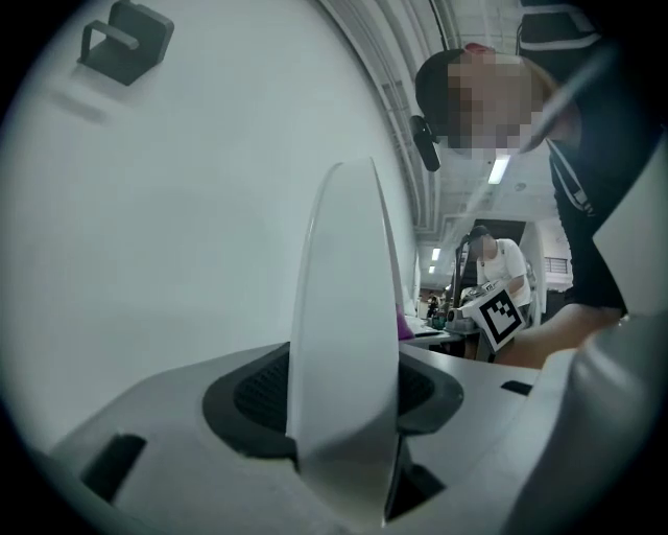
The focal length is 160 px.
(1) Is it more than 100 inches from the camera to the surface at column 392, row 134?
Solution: no
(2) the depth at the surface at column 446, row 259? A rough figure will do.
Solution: 184 inches
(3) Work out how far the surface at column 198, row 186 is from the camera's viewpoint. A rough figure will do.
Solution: 8 inches
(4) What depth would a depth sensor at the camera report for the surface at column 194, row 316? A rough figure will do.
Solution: 8 inches
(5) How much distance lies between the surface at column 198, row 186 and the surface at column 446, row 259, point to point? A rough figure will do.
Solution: 235 inches
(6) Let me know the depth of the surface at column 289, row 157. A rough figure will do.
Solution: 15 inches
